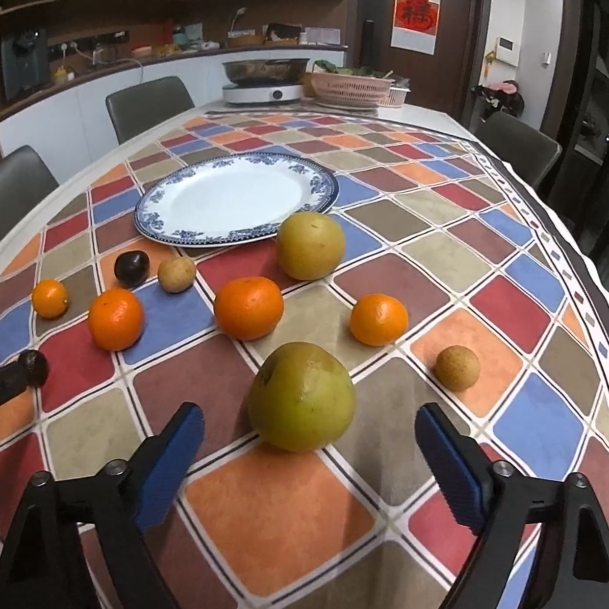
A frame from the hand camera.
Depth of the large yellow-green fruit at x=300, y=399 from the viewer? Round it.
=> About 11 cm
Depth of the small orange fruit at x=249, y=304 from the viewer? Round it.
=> About 16 cm
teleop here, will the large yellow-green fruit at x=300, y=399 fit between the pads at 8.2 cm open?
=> Yes
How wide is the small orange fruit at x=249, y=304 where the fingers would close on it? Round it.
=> About 4 cm
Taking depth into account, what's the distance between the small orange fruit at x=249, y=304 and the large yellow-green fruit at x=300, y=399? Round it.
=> About 7 cm
